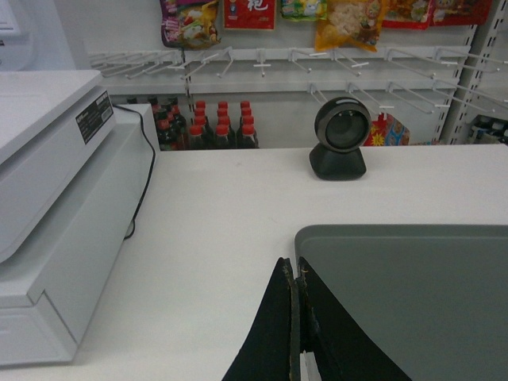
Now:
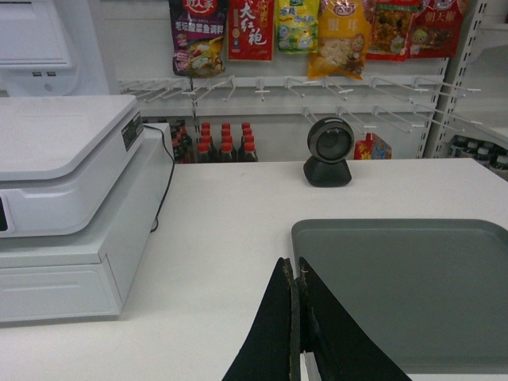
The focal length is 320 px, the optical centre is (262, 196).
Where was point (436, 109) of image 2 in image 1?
[459, 85]
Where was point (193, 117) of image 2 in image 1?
[186, 95]
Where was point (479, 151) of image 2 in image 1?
[506, 133]
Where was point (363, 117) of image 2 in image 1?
[376, 95]
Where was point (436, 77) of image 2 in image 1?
[462, 48]
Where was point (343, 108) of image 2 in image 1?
[354, 84]
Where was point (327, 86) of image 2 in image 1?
[337, 59]
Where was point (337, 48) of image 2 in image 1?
[349, 14]
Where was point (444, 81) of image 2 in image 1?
[470, 52]
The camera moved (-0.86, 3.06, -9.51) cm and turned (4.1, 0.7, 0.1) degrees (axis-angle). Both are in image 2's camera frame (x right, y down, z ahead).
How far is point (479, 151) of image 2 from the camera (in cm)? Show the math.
Same point in image 1: (506, 133)
Lens distortion: small
Corrected for the turn = (506, 133) rotated by (-4.1, -0.7, -0.1) degrees = (497, 157)
Disparity in x = 497 - 479 = 18 px
Pixels from centre = 497 - 262 = 235 px
Depth = (focal length × move right - pixels from centre × move ahead) / disparity = (320 × (-0.86) - 235 × (-9.51)) / 18 = (-275.2 - (-2234.85)) / 18 = 1959.65 / 18 = 108.9 cm
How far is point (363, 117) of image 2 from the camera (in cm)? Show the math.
Same point in image 1: (376, 95)
Lens distortion: small
Corrected for the turn = (376, 95) rotated by (-4.1, -0.7, -0.1) degrees = (369, 120)
Disparity in x = 369 - 363 = 6 px, too small to triangulate
Depth by eye ≈ 116.7 cm
